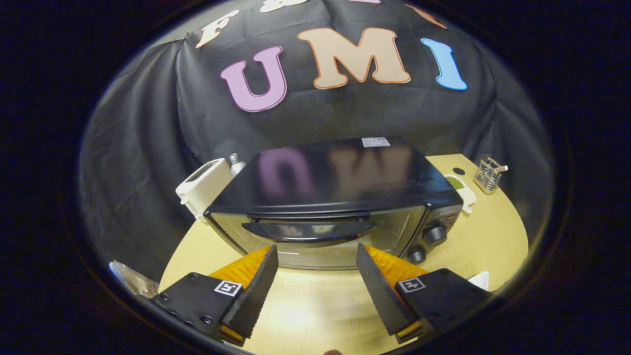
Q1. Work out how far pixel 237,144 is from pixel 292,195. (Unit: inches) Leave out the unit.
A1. 24.6

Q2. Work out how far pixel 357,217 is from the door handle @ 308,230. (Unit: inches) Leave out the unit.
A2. 1.9

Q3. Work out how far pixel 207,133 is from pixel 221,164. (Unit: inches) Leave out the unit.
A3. 12.8

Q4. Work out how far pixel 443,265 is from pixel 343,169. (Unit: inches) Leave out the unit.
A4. 11.9

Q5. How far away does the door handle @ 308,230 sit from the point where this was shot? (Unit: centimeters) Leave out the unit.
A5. 14.7

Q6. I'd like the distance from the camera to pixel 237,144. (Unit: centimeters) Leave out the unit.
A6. 65.1

